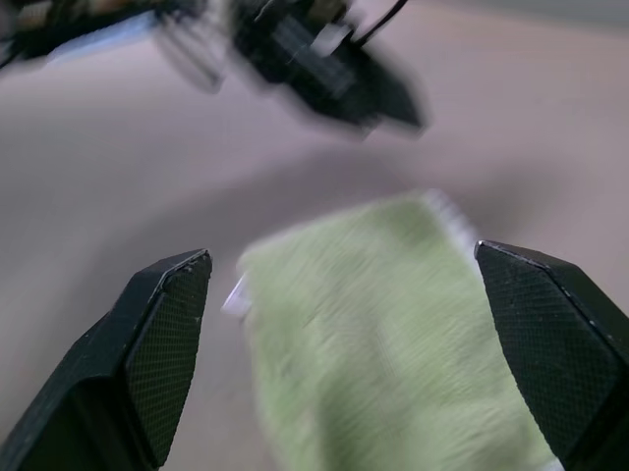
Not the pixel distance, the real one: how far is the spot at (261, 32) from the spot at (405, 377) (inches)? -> Roughly 7.2in.
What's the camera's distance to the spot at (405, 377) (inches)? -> Roughly 7.3in.
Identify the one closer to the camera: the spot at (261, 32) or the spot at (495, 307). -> The spot at (495, 307).
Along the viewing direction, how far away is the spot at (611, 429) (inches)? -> Roughly 2.4in.
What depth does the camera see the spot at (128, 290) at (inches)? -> Roughly 2.8in.
